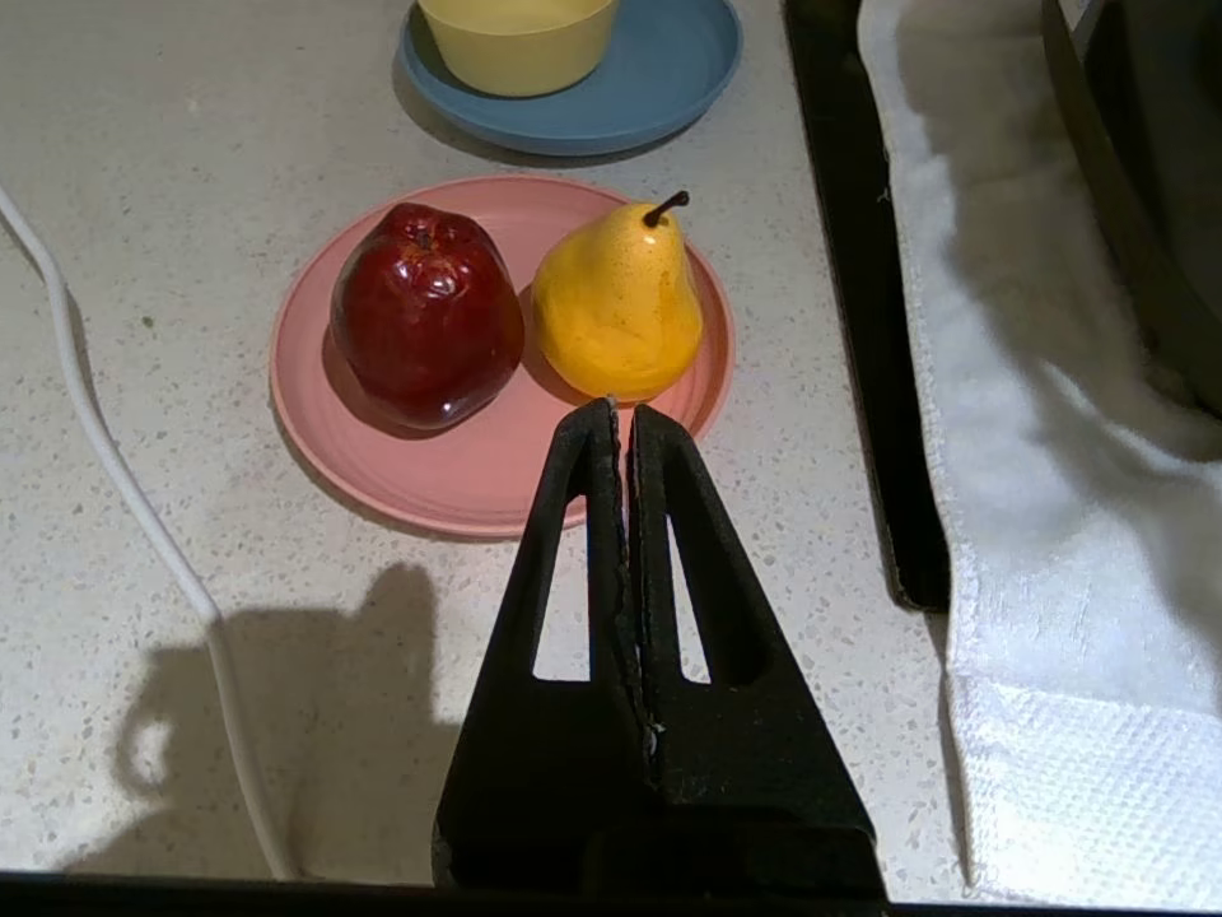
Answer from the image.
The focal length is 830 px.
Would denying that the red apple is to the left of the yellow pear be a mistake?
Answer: yes
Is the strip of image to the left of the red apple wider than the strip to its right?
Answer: no
